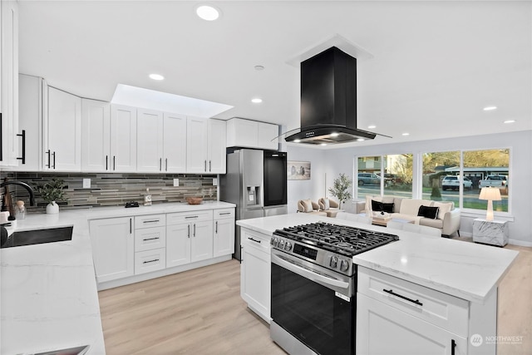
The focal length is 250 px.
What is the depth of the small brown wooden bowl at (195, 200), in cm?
391.8
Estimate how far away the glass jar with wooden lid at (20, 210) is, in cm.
251.2
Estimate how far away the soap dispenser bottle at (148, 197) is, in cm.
372.3
